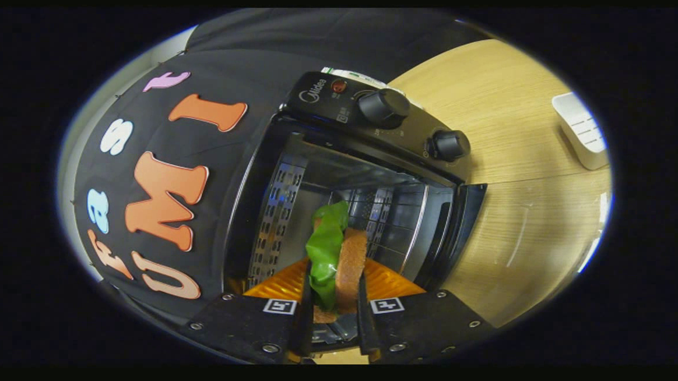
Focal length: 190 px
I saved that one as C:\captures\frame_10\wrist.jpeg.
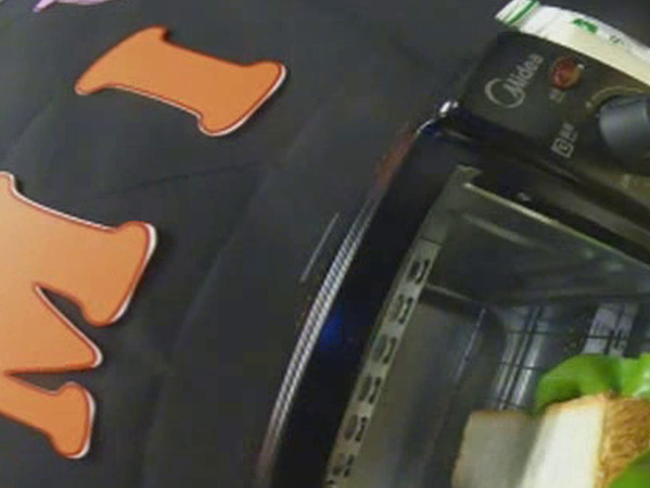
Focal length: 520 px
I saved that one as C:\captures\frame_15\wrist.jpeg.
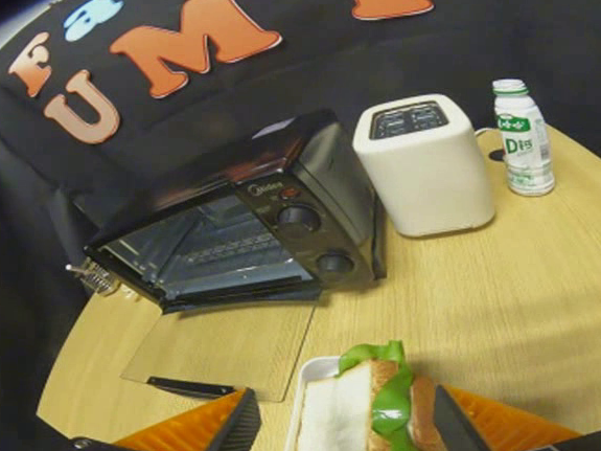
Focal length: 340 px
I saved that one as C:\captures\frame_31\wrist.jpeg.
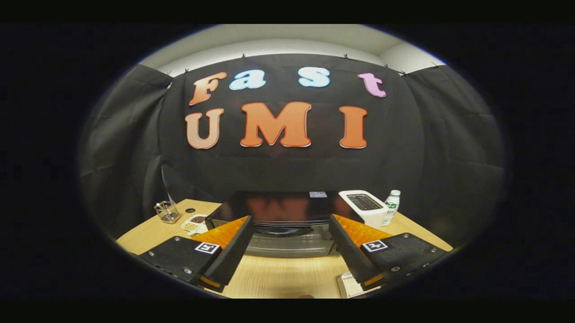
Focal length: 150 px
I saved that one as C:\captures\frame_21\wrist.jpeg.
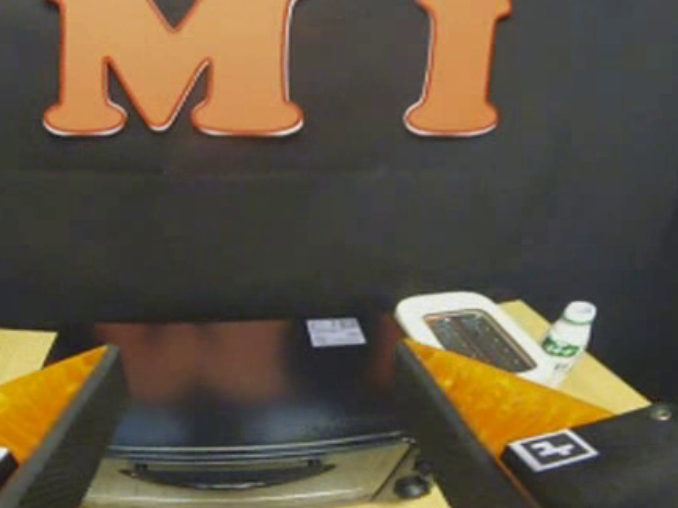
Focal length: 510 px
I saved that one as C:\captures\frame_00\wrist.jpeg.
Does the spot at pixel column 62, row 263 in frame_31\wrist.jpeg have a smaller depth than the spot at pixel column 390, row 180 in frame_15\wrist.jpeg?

No

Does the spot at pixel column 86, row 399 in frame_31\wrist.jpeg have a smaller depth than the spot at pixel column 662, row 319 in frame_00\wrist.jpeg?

Yes

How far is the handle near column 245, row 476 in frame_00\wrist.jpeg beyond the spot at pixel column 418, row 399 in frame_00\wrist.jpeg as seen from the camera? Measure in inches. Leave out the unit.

9.3

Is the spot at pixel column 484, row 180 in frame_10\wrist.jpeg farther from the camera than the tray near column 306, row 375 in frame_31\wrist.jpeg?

No

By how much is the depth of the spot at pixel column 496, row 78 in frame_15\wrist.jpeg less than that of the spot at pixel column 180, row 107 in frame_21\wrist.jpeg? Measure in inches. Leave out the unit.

22.6

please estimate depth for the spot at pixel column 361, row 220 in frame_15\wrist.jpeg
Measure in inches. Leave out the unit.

5.7

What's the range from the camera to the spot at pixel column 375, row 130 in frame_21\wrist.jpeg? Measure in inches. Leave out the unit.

26.6

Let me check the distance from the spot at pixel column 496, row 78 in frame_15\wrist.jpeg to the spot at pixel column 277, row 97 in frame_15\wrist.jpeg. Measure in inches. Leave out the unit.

20.5

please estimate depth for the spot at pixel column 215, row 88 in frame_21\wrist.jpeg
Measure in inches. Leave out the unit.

26.9

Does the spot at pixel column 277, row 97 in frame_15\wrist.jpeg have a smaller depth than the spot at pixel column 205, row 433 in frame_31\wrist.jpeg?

No

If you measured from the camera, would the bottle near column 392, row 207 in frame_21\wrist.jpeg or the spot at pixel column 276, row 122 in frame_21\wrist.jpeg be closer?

bottle near column 392, row 207 in frame_21\wrist.jpeg

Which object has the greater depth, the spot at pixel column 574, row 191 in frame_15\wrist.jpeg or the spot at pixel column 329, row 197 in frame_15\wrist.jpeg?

spot at pixel column 329, row 197 in frame_15\wrist.jpeg

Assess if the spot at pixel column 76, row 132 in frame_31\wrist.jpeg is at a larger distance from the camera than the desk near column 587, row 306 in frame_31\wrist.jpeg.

Yes

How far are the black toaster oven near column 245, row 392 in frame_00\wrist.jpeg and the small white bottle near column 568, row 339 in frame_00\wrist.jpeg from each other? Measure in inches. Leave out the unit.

15.7

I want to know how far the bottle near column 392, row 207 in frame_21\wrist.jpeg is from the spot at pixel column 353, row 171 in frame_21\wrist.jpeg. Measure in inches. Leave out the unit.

12.6

